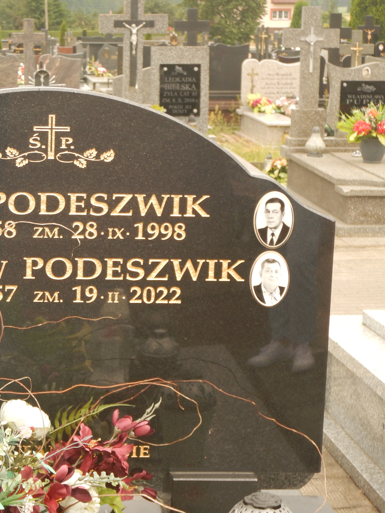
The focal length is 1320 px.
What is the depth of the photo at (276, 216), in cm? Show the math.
Edge pixels: (273, 191), (273, 248)
True size ≈ 12.6 cm
Size in pixels = 248 − 191 = 57 px
Depth = focal length × true size ÷ size in pixels = 1320 × 12.6 ÷ 57 = 291.8 cm
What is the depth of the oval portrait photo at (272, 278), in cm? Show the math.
Edge pixels: (269, 250), (269, 306)
True size ≈ 12.4 cm
Size in pixels = 306 − 250 = 56 px
Depth = focal length × true size ÷ size in pixels = 1320 × 12.4 ÷ 56 = 292.3 cm
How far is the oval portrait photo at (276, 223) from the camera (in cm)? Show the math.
Edge pixels: (273, 190), (273, 248)
True size ≈ 12.7 cm
Size in pixels = 248 − 190 = 58 px
Depth = focal length × true size ÷ size in pixels = 1320 × 12.7 ÷ 58 = 289.0 cm
